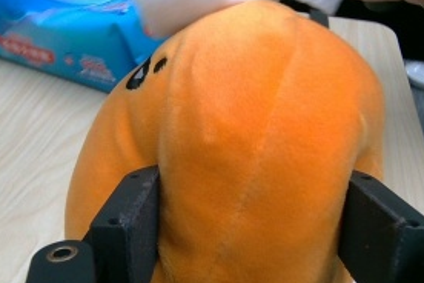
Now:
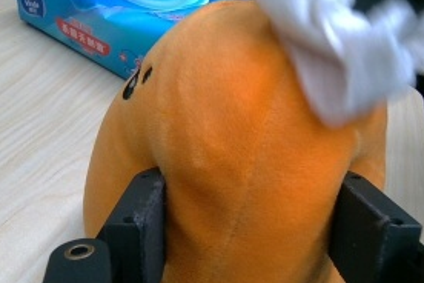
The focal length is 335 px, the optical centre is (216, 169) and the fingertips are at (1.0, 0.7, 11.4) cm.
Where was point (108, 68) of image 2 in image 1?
[59, 75]
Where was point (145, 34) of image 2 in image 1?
[85, 32]
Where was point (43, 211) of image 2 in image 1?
[11, 234]
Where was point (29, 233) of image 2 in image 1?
out of view
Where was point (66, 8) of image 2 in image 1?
[0, 23]
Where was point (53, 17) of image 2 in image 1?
out of view
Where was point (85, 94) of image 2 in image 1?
[40, 107]
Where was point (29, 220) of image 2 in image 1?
out of view
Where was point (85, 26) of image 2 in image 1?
[24, 38]
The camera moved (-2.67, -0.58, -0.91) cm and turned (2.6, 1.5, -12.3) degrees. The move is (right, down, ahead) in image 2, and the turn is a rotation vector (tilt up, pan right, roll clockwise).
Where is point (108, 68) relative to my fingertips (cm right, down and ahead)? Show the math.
Same point in image 1: (59, 75)
Lens distortion: small
With the camera's turn undone = (59, 75) rotated by (-2.6, -1.5, 12.3) degrees = (73, 58)
Parallax in x = 73 − 108 = -35 px
Pixels from centre = 73 − 216 = -143 px
Depth = (focal length × move right − pixels from centre × move ahead) ÷ parallax = (335 × (-2.67) − (-143) × (-0.91)) ÷ (-35) = (-894.45 − 130.13) ÷ (-35) = -1024.58 ÷ (-35) = 29.3 cm
Right of the camera = (x − centre x) × depth ÷ focal length = (108 − 216) × 29.3 ÷ 335 = -9.4 cm
Down from the camera = (y − centre y) × depth ÷ focal length = (68 − 169) × 29.3 ÷ 335 = -8.8 cm
From the fingertips = (right, down, depth) − fingertips = (-9.4, -8.8, 29.3) − (1.0, 0.7, 11.4) = (-10.4, -9.5, 17.9) cm
Between the fingers? no
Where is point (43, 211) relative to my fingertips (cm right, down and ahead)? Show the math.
Same point in image 1: (11, 234)
Lens distortion: small
With the camera's turn undone = (11, 234) rotated by (-2.6, -1.5, 12.3) degrees = (-14, 204)
Parallax in x = -14 − 43 = -57 px
Pixels from centre = -14 − 216 = -230 px
Depth = (focal length × move right − pixels from centre × move ahead) ÷ parallax = (335 × (-2.67) − (-230) × (-0.91)) ÷ (-57) = (-894.45 − 209.3) ÷ (-57) = -1103.75 ÷ (-57) = 19.4 cm
Right of the camera = (x − centre x) × depth ÷ focal length = (43 − 216) × 19.4 ÷ 335 = -10.0 cm
Down from the camera = (y − centre y) × depth ÷ focal length = (211 − 169) × 19.4 ÷ 335 = 2.4 cm
From the fingertips = (right, down, depth) − fingertips = (-10.0, 2.4, 19.4) − (1.0, 0.7, 11.4) = (-11.0, 1.7, 8.0) cm
Between the fingers? no
